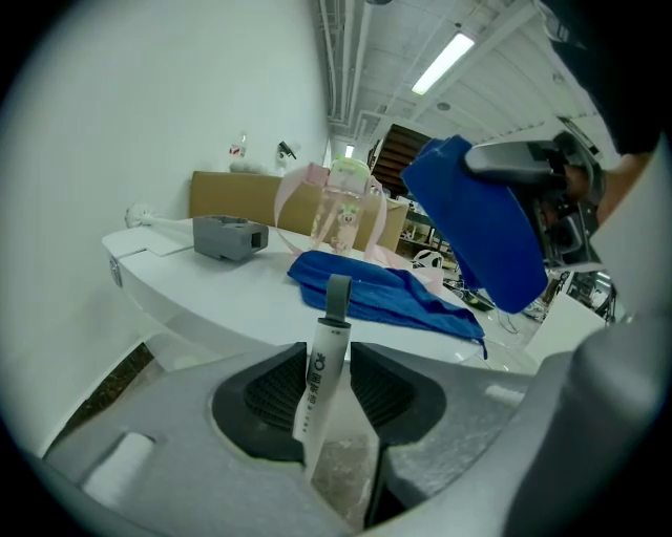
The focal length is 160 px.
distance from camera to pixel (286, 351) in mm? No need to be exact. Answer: 83 mm
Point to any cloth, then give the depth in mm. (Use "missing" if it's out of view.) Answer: (474, 227), 100 mm
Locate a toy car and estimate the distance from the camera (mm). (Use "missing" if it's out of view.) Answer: missing
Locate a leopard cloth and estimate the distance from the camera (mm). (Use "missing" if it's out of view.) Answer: missing
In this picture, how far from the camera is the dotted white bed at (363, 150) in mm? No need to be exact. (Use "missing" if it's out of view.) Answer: missing
